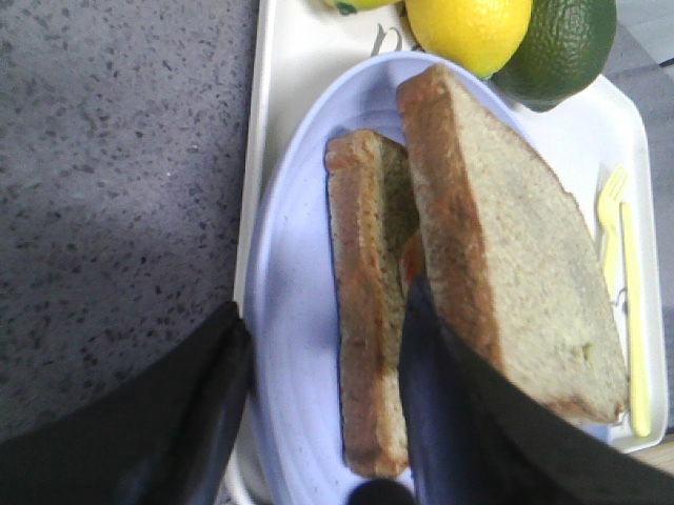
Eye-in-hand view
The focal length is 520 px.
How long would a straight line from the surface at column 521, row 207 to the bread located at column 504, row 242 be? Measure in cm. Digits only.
2.7

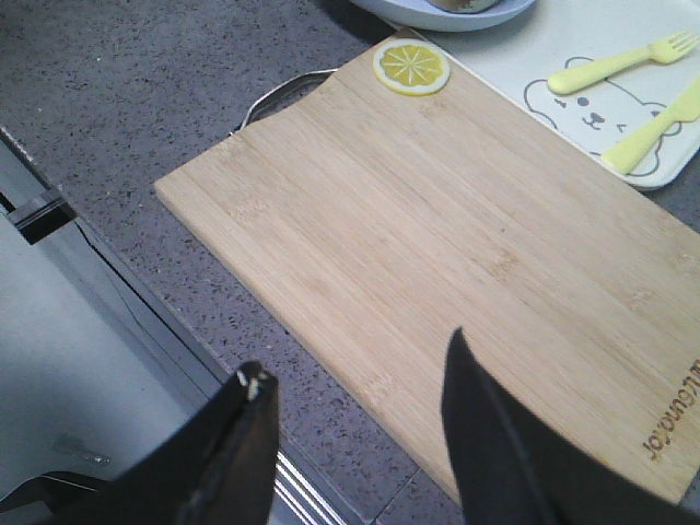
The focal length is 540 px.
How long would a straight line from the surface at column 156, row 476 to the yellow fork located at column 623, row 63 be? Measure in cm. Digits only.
48.9

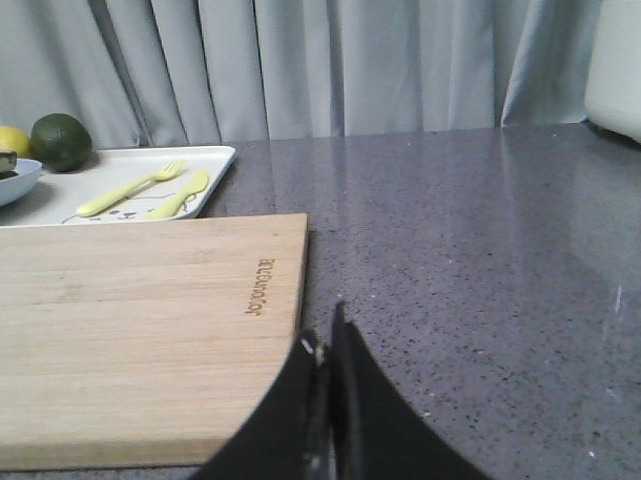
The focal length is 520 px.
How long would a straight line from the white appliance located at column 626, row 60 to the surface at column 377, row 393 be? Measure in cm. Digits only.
61.8

